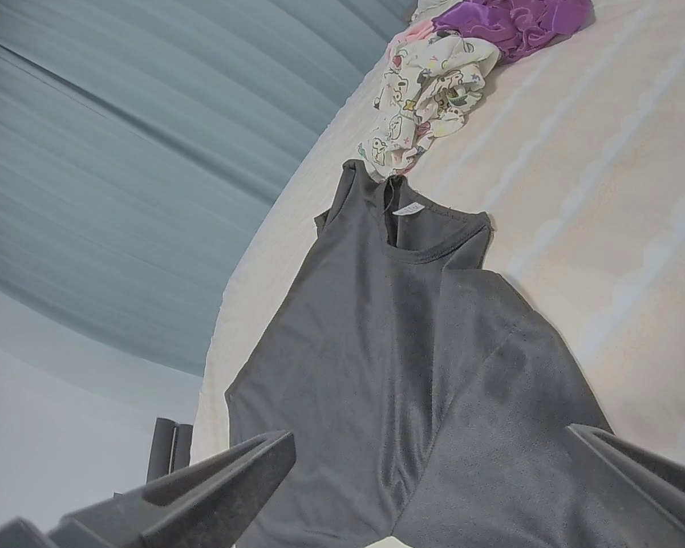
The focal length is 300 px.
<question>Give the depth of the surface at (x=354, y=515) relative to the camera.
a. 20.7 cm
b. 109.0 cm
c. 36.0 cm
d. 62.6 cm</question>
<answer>a</answer>
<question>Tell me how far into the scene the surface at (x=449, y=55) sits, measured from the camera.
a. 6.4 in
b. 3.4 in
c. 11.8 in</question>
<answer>c</answer>
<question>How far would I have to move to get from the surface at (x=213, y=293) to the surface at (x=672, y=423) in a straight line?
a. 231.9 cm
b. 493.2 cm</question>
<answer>a</answer>
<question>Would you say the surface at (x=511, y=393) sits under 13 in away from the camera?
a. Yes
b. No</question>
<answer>a</answer>
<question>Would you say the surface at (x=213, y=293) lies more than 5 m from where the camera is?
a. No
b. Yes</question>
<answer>a</answer>
